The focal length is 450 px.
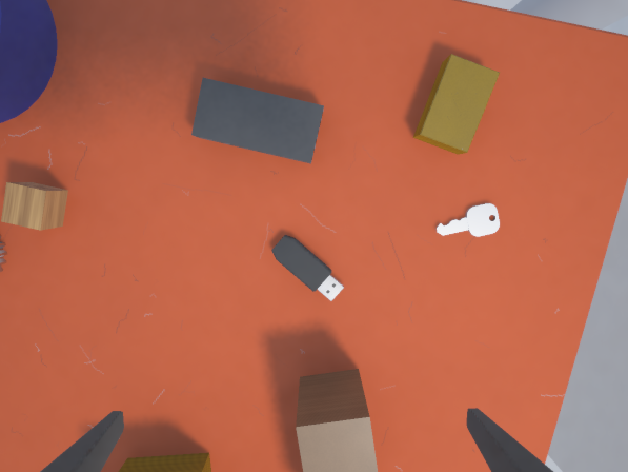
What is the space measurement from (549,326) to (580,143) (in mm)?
113

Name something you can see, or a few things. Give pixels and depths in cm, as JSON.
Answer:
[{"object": "block", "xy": [336, 432], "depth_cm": 23.0}, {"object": "USB stick", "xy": [306, 267], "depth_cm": 27.2}, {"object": "key", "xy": [473, 221], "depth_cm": 27.3}]

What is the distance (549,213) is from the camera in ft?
0.905

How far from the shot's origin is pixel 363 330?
28.5 centimetres

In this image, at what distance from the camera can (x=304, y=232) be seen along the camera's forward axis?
27.7 cm

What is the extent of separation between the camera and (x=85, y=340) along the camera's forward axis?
0.286 m

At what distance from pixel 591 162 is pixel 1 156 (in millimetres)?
359

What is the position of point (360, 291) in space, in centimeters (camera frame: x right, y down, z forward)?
(2.9, 3.5, 28.2)

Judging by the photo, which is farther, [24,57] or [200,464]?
[200,464]

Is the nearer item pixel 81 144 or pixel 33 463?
pixel 81 144

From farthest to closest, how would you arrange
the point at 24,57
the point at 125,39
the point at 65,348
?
the point at 65,348, the point at 125,39, the point at 24,57

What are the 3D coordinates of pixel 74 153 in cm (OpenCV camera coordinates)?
(-14.7, -5.1, 27.2)

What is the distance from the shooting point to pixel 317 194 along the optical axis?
10.81 inches

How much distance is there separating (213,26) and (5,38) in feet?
0.348

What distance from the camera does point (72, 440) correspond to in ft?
0.966

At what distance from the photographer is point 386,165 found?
273mm

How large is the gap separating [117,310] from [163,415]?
0.076 m

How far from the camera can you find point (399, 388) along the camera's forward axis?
0.289m
